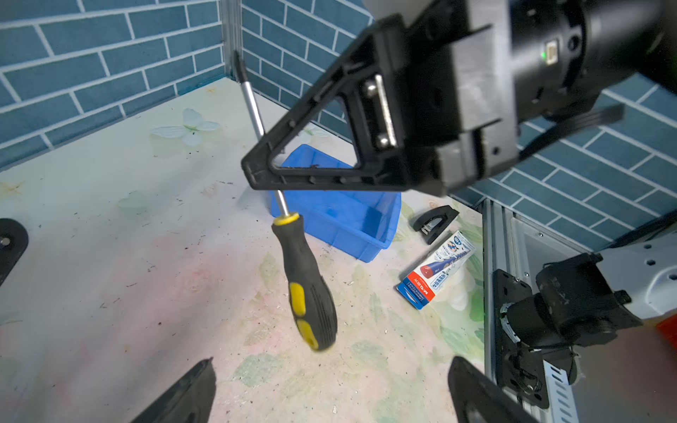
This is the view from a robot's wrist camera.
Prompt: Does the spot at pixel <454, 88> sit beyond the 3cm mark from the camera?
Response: yep

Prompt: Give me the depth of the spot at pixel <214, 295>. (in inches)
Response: 11.7in

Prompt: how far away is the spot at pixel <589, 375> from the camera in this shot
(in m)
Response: 0.384m

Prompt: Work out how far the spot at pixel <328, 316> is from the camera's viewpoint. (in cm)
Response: 13.0cm

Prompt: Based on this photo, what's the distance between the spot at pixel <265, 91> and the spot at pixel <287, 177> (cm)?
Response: 63.0cm

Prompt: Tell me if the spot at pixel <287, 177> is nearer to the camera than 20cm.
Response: yep

